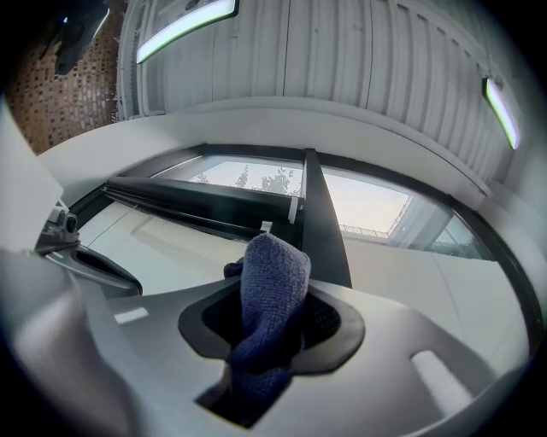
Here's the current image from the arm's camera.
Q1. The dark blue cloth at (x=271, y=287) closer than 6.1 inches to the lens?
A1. Yes

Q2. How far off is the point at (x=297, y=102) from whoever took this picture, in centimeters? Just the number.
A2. 81.7

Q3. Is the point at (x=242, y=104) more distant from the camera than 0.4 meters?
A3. Yes

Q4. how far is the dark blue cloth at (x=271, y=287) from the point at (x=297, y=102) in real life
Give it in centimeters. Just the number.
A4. 121.0

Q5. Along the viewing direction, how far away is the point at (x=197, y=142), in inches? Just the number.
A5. 37.7

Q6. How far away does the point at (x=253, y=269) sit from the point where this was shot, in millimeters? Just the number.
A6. 69

